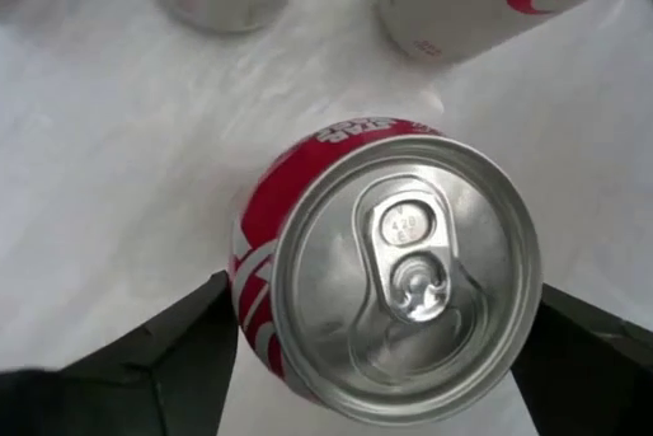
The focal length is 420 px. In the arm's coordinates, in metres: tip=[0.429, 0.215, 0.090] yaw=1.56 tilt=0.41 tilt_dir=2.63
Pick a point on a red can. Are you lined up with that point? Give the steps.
Red can: at (386, 275)
Spot straight below the gripper: (370, 301)
Gap right in the image ≈ -0.007 m (measured parallel to the ground, though from here the point appears right of the landing spot)
Gap up in the image ≈ 0.010 m
Image right, in the arm's axes = (cos(yaw), sin(yaw)) = (cos(1.56), sin(1.56)) = (0.011, 1.000)
Image up, in the arm's axes = (-sin(yaw), cos(yaw)) = (-1.000, 0.011)
Move = gap right × image right + gap up × image up = -0.007 × (0.011, 1.000) + 0.010 × (-1.000, 0.011) = (-0.010, -0.007) m
Target = tip + move = (0.429, 0.215) + (-0.010, -0.007) = (0.419, 0.208) m
Distance to move = √((-0.010)² + (-0.007)²) = 0.012 m
Lined up (within 0.02 m)? 0.012 < 0.02, so yes
